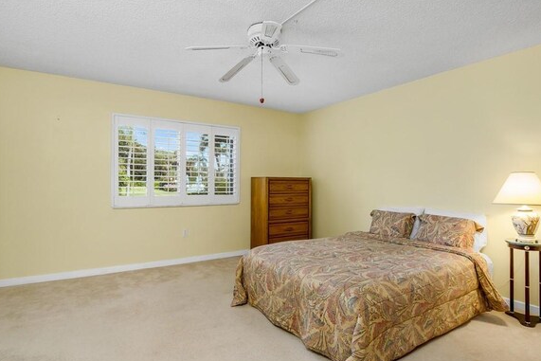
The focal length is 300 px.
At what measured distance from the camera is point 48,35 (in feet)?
8.99

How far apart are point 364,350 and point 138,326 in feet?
6.14

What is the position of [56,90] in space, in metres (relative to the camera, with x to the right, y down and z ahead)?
(-2.71, -1.14, 3.79)

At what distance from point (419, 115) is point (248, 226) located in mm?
3128

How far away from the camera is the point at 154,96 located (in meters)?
4.43

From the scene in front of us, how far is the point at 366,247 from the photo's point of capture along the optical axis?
3116 mm

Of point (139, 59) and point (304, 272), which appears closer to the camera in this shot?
point (304, 272)

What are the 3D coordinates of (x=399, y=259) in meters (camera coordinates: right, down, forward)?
(1.13, 0.69, 2.66)

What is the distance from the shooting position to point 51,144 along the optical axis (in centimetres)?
377

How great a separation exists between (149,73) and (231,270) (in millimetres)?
2813

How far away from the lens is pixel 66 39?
2.80 metres

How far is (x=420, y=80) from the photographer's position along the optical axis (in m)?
3.87

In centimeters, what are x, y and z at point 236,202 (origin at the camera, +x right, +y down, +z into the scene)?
(-58, 37, 515)

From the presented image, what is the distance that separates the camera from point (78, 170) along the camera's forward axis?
3920mm

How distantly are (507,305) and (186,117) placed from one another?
4.48 metres

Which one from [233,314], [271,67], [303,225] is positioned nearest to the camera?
[233,314]

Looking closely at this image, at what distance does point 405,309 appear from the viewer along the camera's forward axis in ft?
6.93

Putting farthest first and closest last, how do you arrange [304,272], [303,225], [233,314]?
1. [303,225]
2. [233,314]
3. [304,272]

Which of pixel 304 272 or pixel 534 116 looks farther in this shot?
pixel 534 116

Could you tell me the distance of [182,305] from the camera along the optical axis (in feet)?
9.90

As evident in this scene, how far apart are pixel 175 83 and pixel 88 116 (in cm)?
122

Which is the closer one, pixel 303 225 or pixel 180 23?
pixel 180 23

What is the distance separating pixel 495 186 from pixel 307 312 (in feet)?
8.14
